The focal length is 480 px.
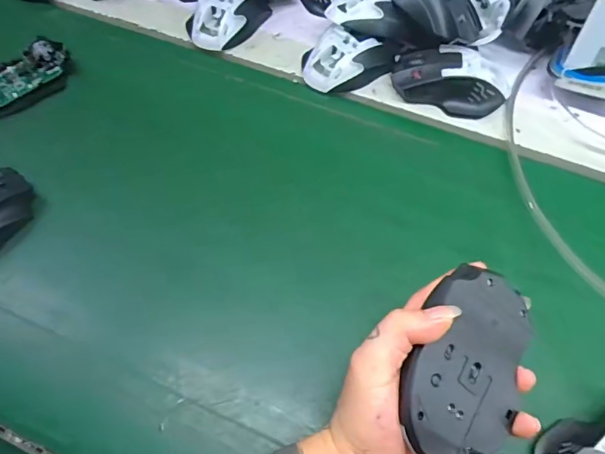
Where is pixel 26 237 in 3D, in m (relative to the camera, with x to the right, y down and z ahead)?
(-0.247, 0.009, 0.420)

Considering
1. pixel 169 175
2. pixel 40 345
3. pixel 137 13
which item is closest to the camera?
pixel 40 345

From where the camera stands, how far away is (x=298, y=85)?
507 millimetres

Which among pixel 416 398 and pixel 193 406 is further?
pixel 193 406

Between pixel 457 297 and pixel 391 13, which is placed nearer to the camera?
pixel 457 297

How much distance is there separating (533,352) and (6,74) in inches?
22.86

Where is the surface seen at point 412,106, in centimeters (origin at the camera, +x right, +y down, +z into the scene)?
(11.2, -12.3, 49.3)

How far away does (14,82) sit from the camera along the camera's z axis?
19.48 inches

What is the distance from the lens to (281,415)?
0.351 meters

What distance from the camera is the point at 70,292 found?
40.8 centimetres

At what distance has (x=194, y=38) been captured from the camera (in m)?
0.527

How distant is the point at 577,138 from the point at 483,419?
32.6 centimetres

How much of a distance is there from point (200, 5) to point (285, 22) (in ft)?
0.318

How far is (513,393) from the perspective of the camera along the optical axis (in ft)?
0.937

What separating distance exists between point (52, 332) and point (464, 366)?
0.323 m

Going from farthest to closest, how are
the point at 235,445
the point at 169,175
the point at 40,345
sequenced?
the point at 169,175 → the point at 40,345 → the point at 235,445

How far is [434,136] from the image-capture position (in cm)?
46.9

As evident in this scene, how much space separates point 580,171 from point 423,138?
14.8 centimetres

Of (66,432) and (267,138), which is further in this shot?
(267,138)

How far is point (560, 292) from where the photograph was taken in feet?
1.357

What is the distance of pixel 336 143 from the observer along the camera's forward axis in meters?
0.469

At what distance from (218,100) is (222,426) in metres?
0.320

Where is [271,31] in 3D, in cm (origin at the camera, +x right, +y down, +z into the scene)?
(-3.5, -22.3, 54.5)
